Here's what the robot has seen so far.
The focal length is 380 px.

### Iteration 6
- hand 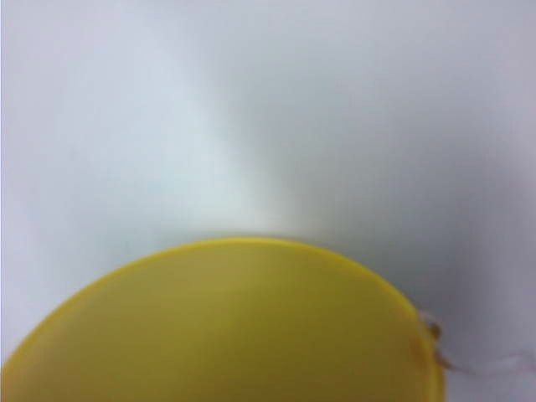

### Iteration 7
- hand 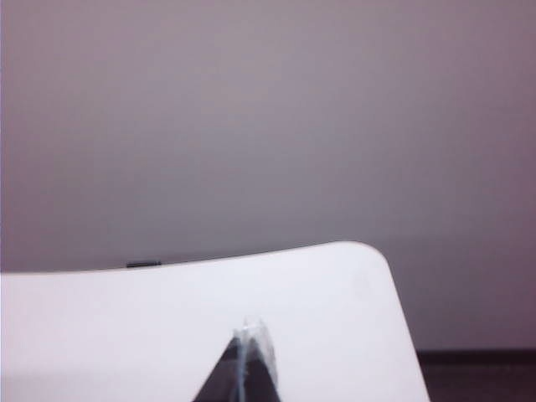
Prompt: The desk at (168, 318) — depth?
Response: Approximately 16.3 inches.

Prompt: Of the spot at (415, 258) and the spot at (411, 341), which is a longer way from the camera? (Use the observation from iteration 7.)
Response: The spot at (415, 258) is more distant.

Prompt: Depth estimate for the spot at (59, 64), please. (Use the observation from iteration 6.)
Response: Its depth is about 3.9 inches.

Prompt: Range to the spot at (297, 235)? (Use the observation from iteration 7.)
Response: Looks like 33.8 inches.

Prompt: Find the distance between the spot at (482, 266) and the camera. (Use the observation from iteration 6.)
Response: It's roughly 3.7 inches from the lens.

